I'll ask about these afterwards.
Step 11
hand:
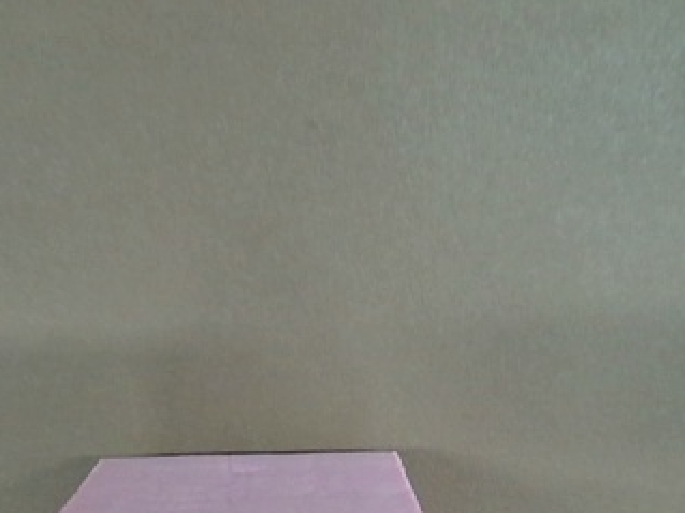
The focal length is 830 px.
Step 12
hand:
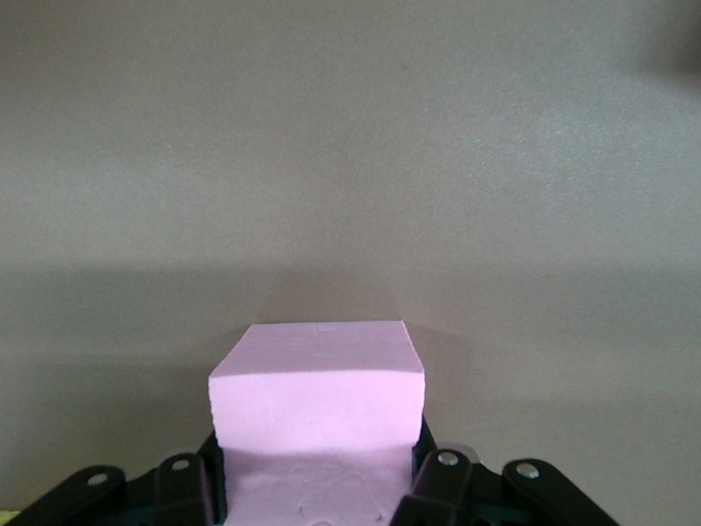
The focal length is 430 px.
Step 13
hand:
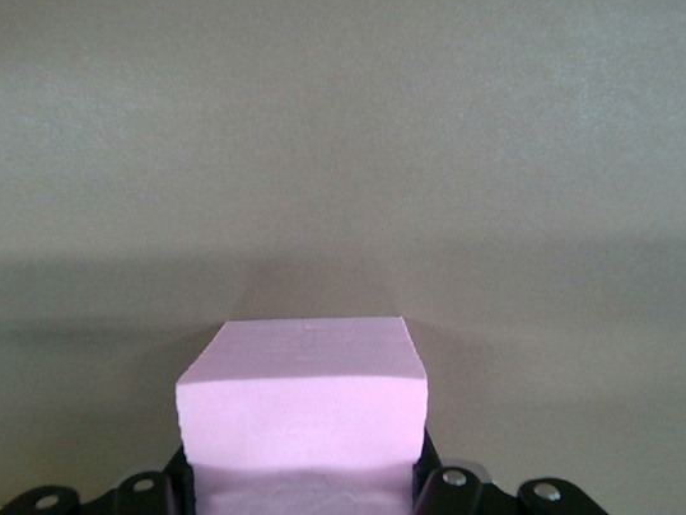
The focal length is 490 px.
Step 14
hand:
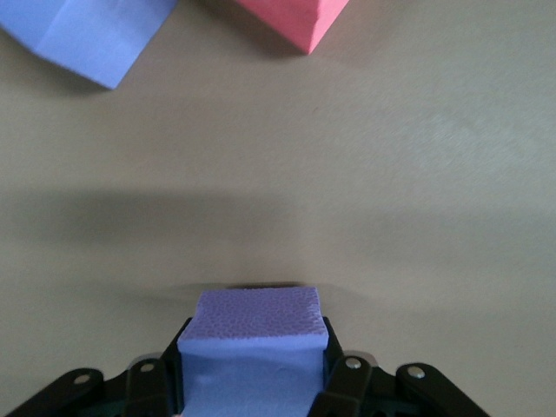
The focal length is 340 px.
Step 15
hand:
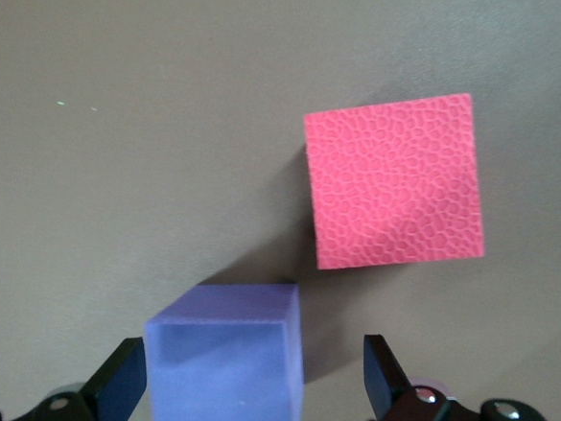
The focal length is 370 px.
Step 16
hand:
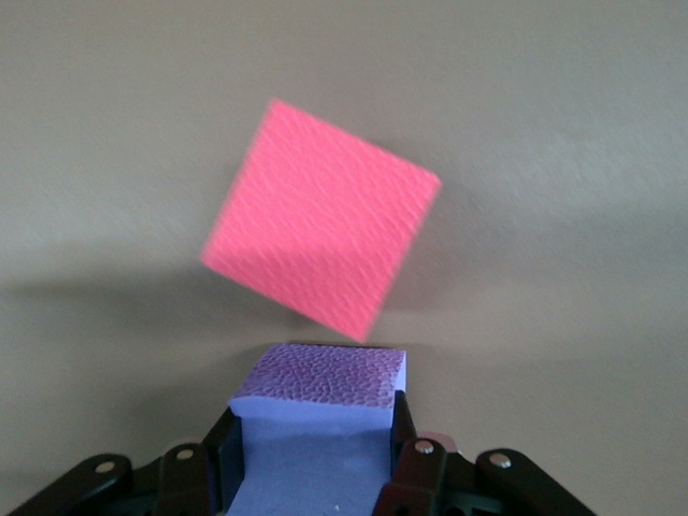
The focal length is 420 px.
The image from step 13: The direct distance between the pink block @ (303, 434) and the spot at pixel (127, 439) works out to 10.0 centimeters.
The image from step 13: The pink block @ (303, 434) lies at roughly 11.6 centimeters from the camera.
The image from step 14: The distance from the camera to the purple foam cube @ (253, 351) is 12.3 centimeters.
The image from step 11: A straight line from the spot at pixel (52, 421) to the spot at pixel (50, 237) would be 4.1 centimeters long.
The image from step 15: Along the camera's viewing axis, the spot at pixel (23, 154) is 22.6 centimeters out.
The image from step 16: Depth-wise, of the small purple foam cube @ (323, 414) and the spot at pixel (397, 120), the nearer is the small purple foam cube @ (323, 414).
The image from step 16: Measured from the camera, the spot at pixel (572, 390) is 19.4 centimeters away.
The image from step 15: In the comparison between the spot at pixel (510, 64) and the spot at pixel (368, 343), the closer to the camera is the spot at pixel (368, 343).
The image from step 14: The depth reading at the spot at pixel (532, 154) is 18.6 centimeters.
